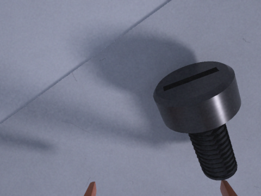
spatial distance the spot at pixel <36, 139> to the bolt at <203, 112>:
11 cm
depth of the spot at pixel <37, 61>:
12 cm
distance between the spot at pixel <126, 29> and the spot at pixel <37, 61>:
5 cm
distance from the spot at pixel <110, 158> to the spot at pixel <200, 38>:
9 cm
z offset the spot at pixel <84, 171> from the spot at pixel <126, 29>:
4 cm
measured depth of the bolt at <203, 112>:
9 cm
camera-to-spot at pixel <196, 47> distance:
12 cm
